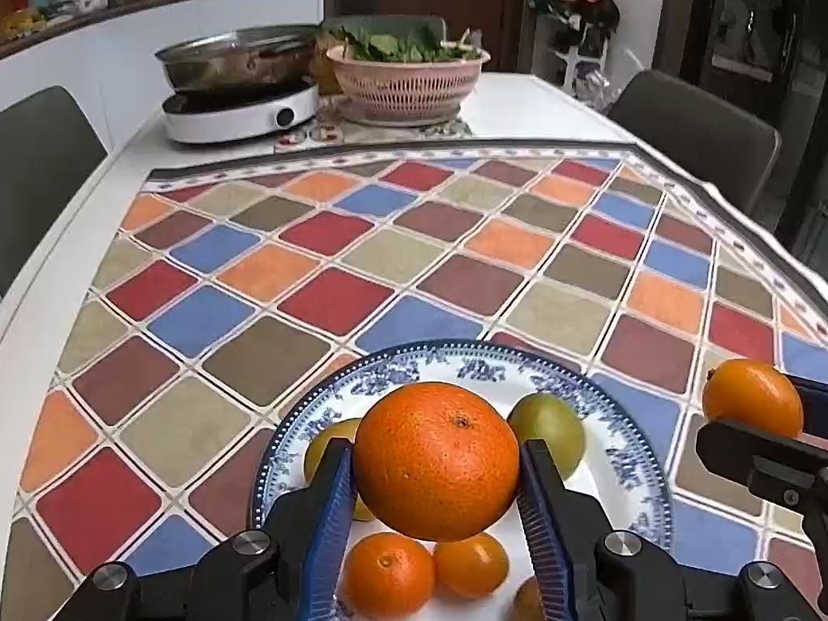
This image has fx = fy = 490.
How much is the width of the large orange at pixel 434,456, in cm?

roughly 3.7 cm

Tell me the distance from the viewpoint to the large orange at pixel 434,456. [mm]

Roughly 98 mm.

